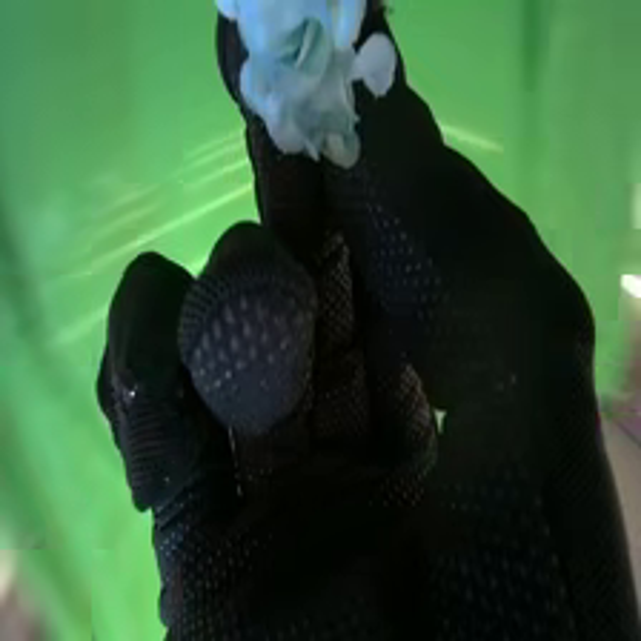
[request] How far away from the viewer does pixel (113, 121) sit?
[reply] 62.6 cm or so.
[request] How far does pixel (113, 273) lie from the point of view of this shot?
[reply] Pixel (113, 273) sits about 68.3 cm away.
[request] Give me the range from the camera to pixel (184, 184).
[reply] Its depth is about 66.3 cm.
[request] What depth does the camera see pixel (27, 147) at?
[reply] It's 61.5 cm away.
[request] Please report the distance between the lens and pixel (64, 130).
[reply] Around 61.8 cm.
